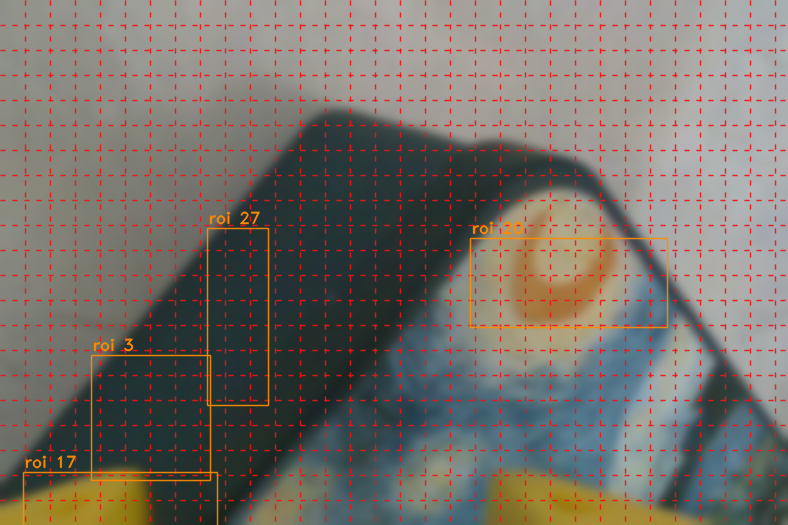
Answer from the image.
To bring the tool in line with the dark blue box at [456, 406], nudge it right.
